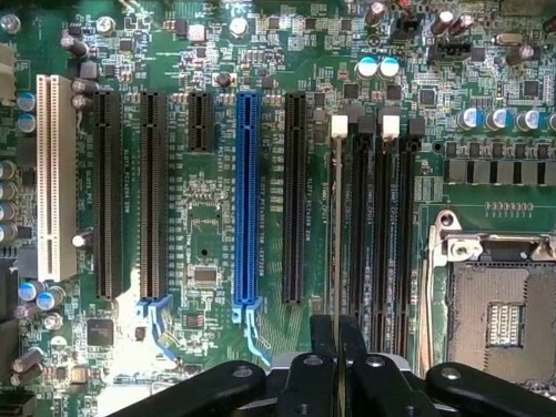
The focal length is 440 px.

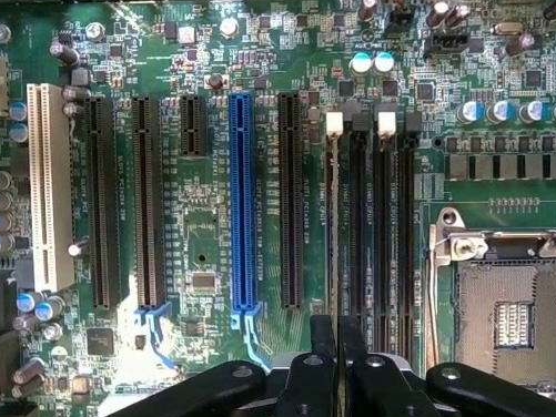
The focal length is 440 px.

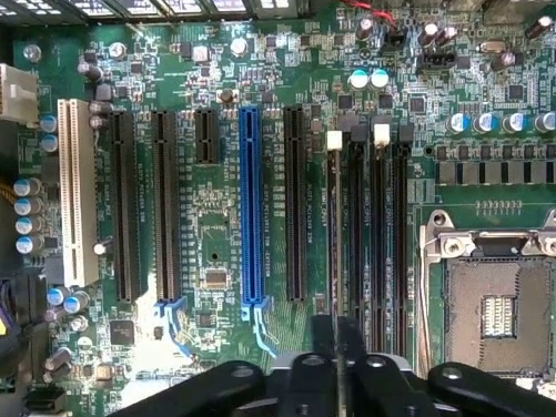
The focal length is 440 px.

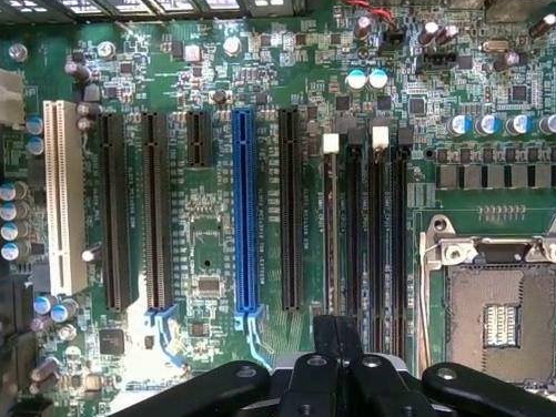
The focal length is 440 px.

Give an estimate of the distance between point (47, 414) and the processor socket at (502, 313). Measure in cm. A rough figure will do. 22 centimetres
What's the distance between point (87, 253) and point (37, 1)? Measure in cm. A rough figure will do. 11 centimetres
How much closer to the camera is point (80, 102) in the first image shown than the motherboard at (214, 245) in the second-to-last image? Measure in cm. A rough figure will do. 3 centimetres
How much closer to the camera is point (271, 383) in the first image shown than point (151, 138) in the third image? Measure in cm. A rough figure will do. 10 centimetres
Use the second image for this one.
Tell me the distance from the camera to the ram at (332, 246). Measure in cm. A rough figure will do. 19 centimetres
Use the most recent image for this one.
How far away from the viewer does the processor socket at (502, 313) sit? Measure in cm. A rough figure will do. 19 centimetres
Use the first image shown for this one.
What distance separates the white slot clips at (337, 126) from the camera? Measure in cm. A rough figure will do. 17 centimetres
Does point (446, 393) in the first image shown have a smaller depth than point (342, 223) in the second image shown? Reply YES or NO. YES
